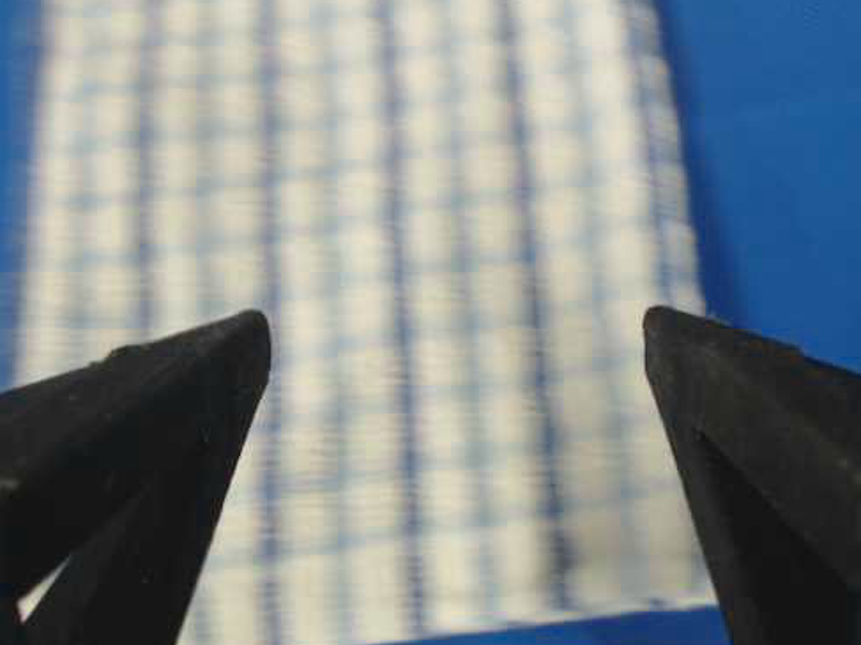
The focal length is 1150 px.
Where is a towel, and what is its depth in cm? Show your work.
Position in the image: (358, 255)
Edges: (26, 258), (696, 241)
Size in the image = √((696 - 26)² + (258 - 241)²) = 670 px
True size ≈ 13.8 cm
Depth = focal length × true size / size in the image = 1150 × 13.8 / 670 = 23.7 cm
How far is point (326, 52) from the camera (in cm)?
24.9
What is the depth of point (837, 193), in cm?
22.5
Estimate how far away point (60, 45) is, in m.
0.259
